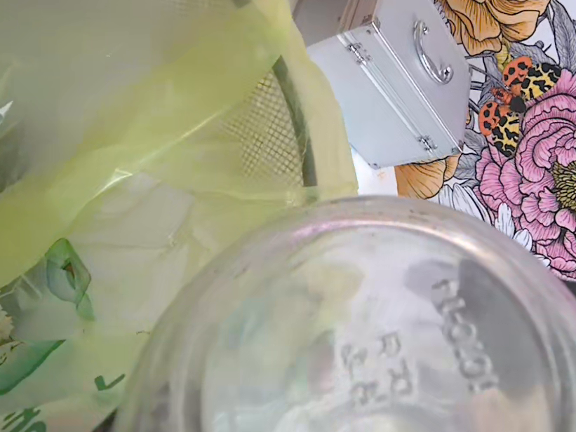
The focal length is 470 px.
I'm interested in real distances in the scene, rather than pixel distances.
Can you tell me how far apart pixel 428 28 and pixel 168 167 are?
0.462 metres

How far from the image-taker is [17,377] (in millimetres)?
244

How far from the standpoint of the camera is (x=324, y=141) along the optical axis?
247 mm

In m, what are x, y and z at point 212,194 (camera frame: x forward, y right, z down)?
(0.272, -0.038, -0.013)

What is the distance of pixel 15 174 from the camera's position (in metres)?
0.304

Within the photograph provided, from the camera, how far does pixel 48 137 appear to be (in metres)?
0.284

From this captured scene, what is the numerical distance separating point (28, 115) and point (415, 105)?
45.0 cm

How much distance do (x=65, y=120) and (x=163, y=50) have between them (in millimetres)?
71

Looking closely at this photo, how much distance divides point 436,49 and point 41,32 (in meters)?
0.517

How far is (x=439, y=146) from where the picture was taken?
0.657 meters

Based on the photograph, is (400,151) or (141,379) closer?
(141,379)

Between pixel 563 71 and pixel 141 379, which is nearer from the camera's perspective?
pixel 141 379

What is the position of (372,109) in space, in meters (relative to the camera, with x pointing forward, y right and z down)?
(0.630, 0.118, -0.139)

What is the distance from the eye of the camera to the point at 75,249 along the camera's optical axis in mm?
295

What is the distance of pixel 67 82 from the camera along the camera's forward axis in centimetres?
25.9

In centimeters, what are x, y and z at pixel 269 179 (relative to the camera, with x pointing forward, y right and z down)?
(25.9, -0.8, -1.9)

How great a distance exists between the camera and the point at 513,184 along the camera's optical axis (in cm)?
71.6

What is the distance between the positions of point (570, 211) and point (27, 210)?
68.3 cm

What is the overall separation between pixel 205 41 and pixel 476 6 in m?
0.661

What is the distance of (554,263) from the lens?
68.9 centimetres
